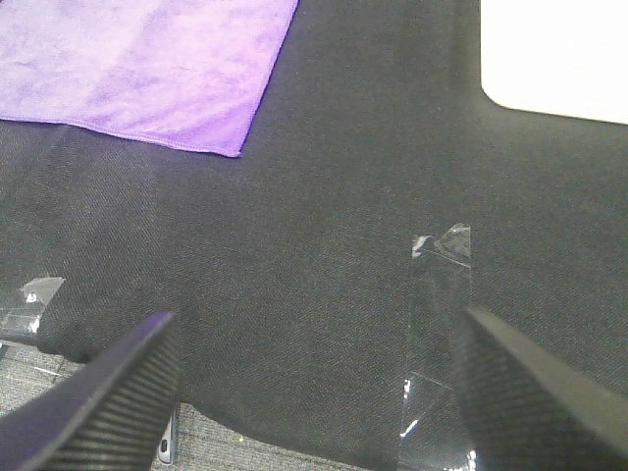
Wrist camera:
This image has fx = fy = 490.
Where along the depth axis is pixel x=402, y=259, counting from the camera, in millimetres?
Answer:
375 millimetres.
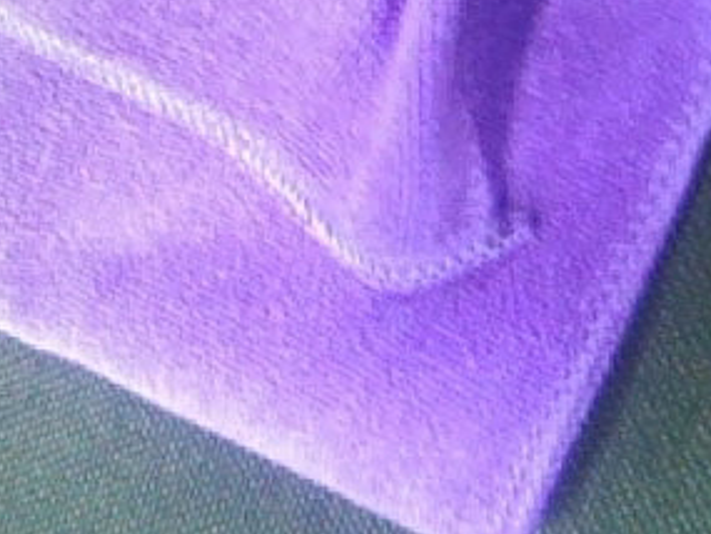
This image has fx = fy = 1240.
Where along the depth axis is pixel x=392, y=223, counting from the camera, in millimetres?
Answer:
202 millimetres.
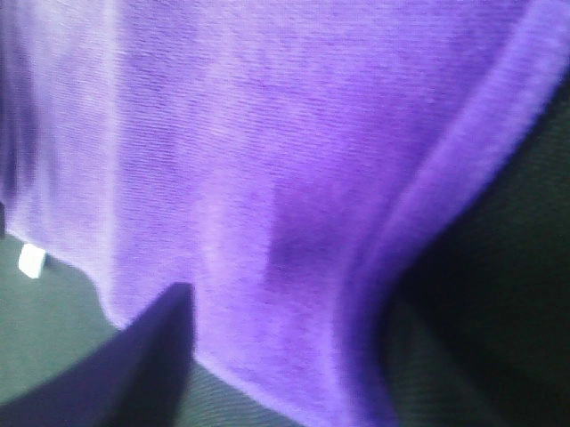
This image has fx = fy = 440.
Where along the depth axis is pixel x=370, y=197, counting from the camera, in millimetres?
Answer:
115 millimetres.
